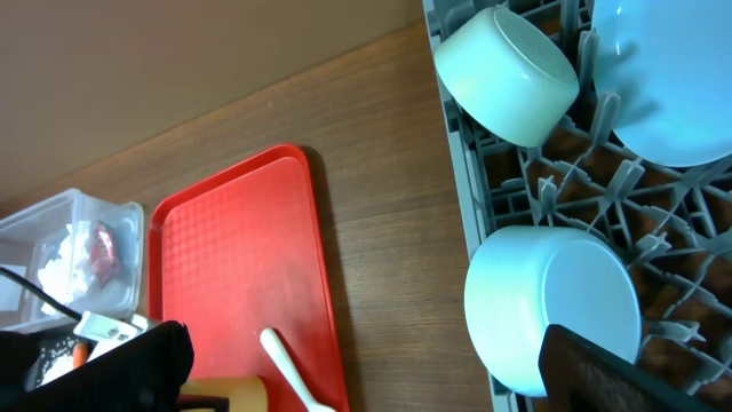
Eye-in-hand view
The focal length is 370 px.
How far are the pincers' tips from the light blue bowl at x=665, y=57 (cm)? 31.4 centimeters.
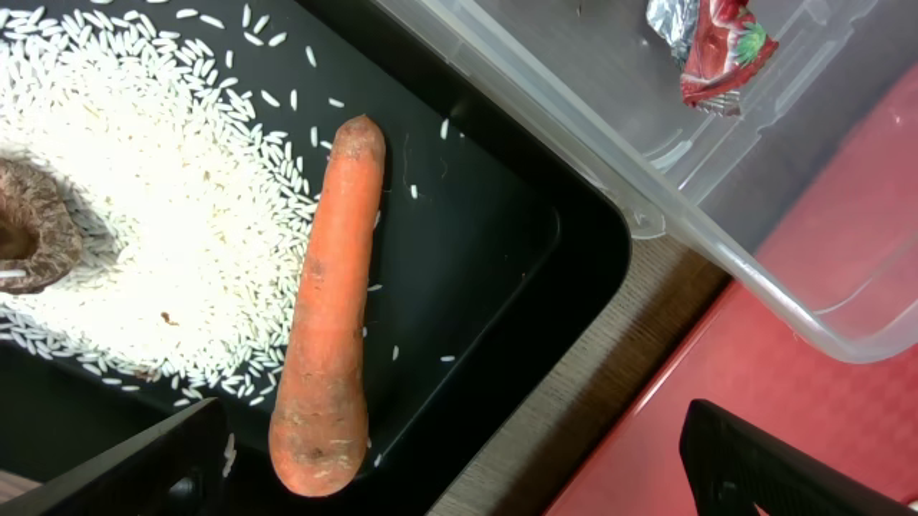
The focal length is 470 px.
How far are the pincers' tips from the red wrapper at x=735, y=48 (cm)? 15.4 centimeters.
